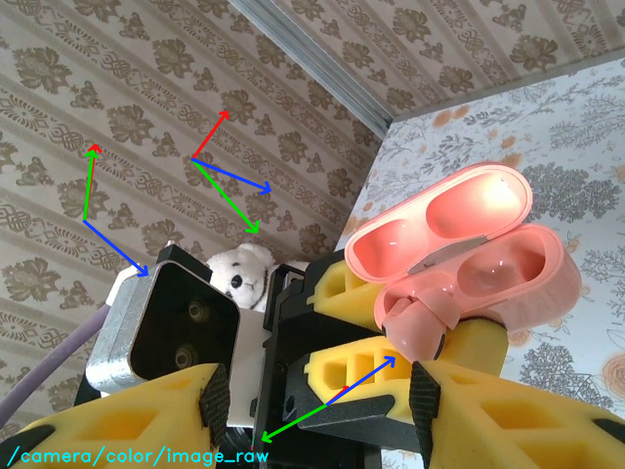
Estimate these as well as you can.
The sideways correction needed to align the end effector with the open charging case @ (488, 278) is 5.0 cm to the right.
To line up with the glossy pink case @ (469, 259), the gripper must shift right.
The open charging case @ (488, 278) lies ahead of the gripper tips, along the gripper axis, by 2.5 cm.
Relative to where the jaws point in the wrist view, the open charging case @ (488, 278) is 1.3 cm up.
